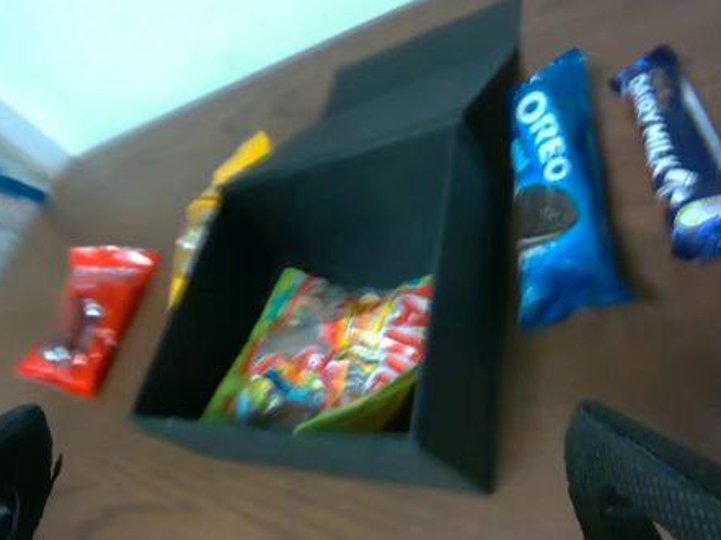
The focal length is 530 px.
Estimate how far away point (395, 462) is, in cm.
23.5
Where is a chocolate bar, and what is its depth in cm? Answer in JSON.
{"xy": [702, 194], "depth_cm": 24.6}
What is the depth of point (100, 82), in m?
0.852
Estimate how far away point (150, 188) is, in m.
0.684
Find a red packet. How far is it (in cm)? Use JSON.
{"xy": [111, 270], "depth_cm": 56.1}
